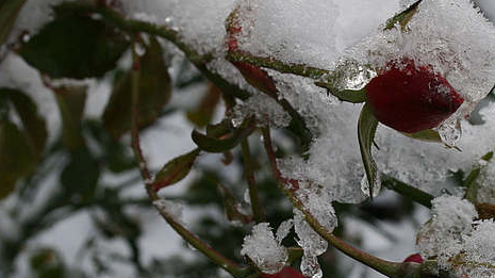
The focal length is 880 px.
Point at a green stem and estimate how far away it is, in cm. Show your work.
Location: (153, 192)
Edges: (132, 47), (234, 277)
Span in pixels = sqrt((234 - 132)**2 + (277 - 47)**2) = 252 px
True span ~ 4.5 cm
Depth = focal length * true span / span in pixels = 880 * 4.5 / 252 = 15.7 cm
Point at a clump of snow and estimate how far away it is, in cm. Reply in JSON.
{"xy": [444, 43], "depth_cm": 14.4}
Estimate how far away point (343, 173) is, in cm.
16.1
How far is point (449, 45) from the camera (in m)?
0.144
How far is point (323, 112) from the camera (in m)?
0.166
